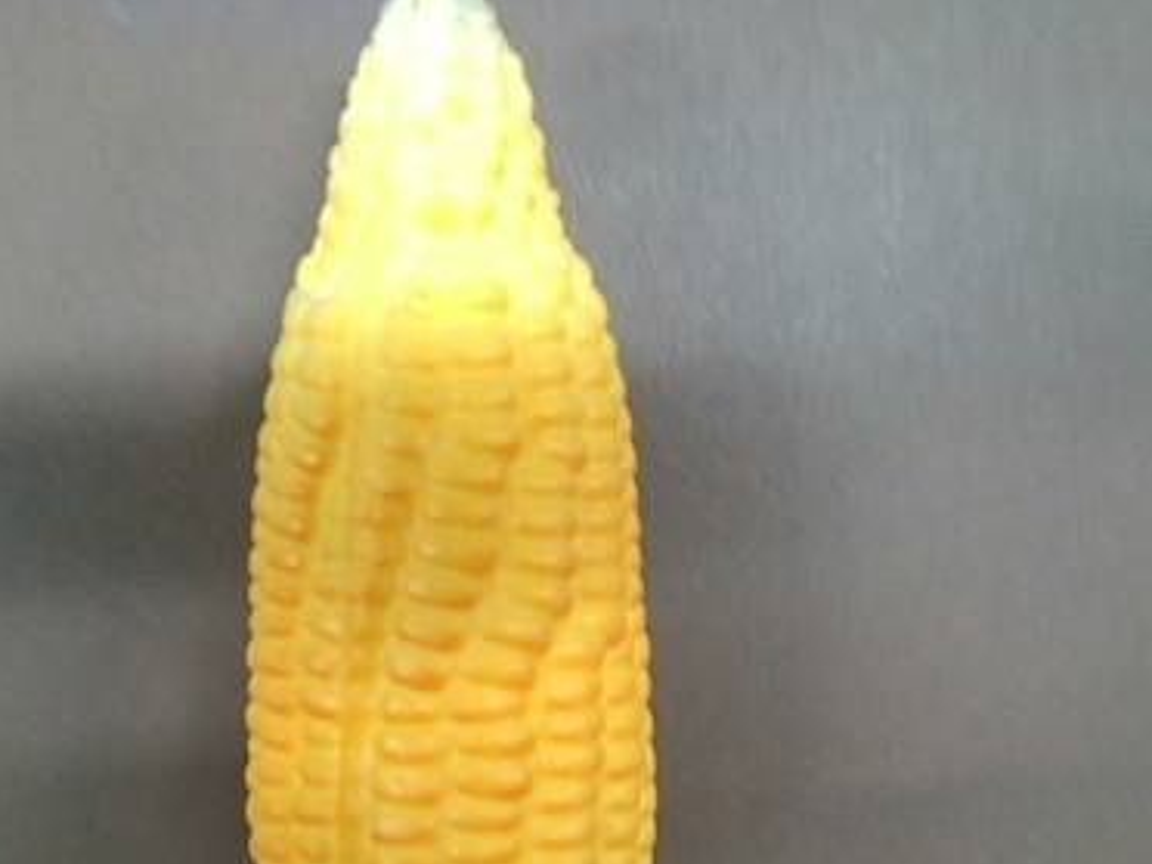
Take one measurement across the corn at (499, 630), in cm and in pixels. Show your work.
True size: about 4.2 cm
Opposite edges: (252, 630), (645, 630)
Size in the image = 645 - 252 = 393 px
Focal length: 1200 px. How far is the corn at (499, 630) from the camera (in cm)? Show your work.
Distance = focal length * true size / size in the image = 1200 * 4.2 / 393 = 12.8 cm
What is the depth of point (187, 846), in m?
0.163
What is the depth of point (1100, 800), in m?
0.166
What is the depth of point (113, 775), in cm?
16.0
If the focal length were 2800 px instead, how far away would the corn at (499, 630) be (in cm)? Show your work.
Distance = focal length * true size / size in the image = 2800 * 4.2 / 393 = 29.9 cm
